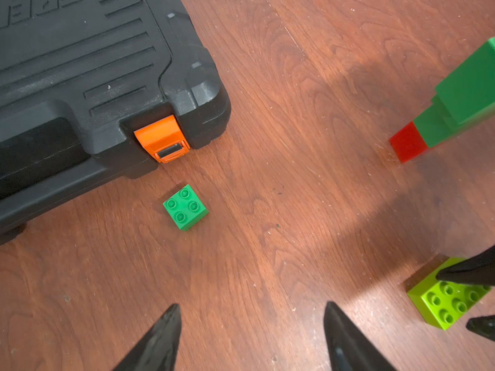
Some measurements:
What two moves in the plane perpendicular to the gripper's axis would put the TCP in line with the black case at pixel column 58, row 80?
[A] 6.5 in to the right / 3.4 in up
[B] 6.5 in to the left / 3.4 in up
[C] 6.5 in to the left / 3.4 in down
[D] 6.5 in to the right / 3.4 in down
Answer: [B] 6.5 in to the left / 3.4 in up
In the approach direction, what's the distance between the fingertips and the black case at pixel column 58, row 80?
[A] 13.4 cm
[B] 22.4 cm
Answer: [A] 13.4 cm
